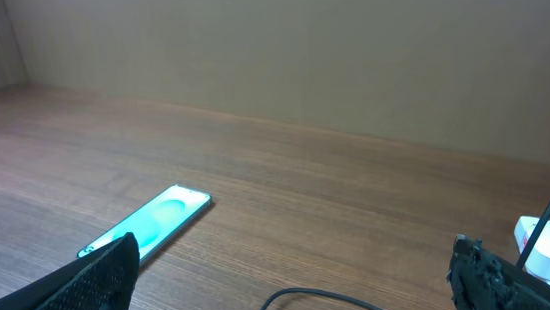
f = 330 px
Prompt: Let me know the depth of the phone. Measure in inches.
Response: 14.5 inches

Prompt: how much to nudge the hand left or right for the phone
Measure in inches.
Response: Left 6.4 inches

